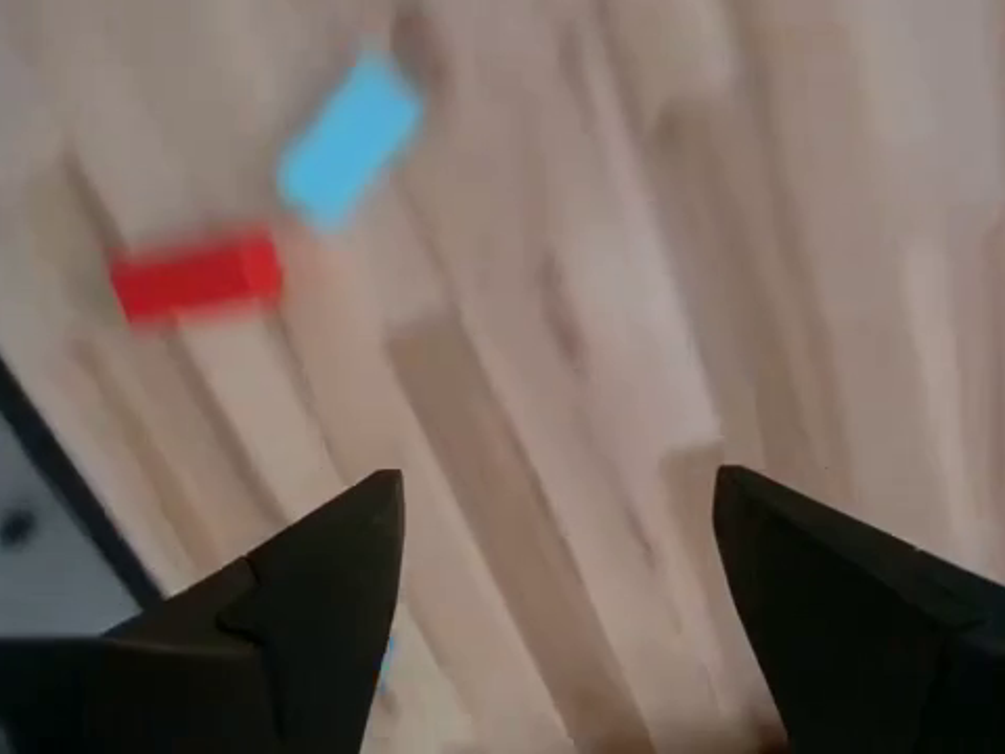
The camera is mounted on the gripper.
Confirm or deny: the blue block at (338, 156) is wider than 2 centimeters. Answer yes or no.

Yes

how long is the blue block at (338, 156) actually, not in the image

Approximately 6.6 centimeters

